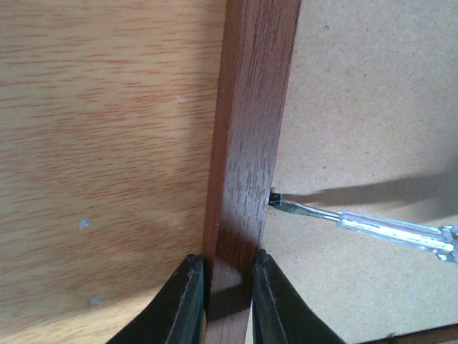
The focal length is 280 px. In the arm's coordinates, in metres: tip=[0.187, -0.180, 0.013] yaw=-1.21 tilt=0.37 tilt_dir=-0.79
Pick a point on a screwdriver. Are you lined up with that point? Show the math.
Screwdriver: pixel (439, 240)
Going straight down, the gripper lands at: (228, 269)
Error right in the picture: about 0.077 m
Error up in the picture: about 0.006 m
Picture right, in the arm's axes = (cos(yaw), sin(yaw)) = (cos(-1.21), sin(-1.21)) = (0.353, -0.936)
Picture up, in the arm's axes = (-sin(yaw), cos(yaw)) = (0.936, 0.353)
Move = error right * picture right + error up * picture up = 0.077 * (0.353, -0.936) + 0.006 * (0.936, 0.353) = (0.033, -0.070) m
Target = tip + move = (0.187, -0.180) + (0.033, -0.070) = (0.220, -0.250) m
Length of the move = sqrt(0.033^2 + (-0.070)^2) = 0.077 m
Lined up (within 0.02 m)? 0.077 >= 0.02, so no
